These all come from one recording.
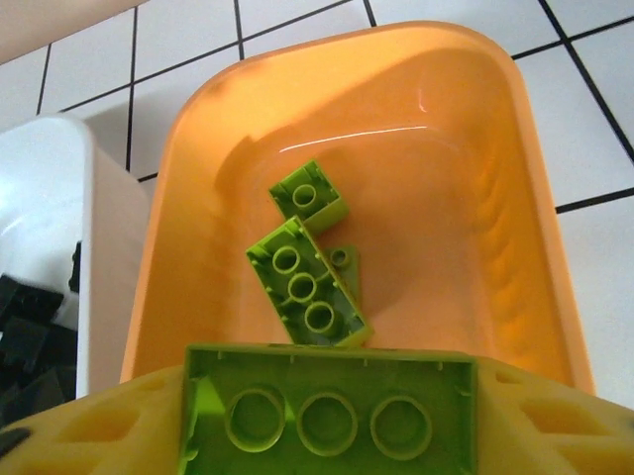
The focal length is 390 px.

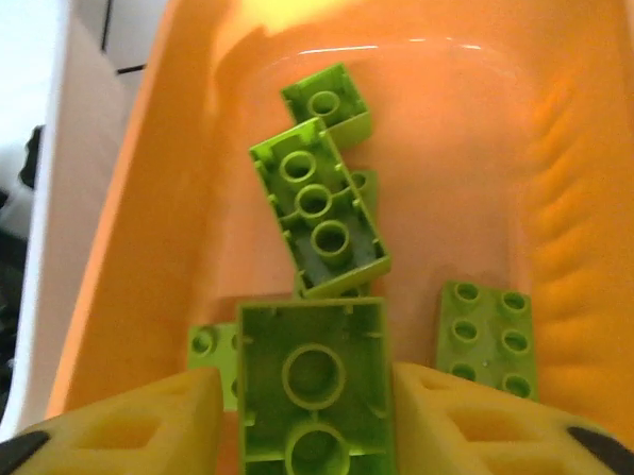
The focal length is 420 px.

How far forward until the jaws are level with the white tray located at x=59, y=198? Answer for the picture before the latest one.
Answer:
The forward offset of the white tray located at x=59, y=198 from the gripper's fingertips along the gripper's pointing direction is 20cm.
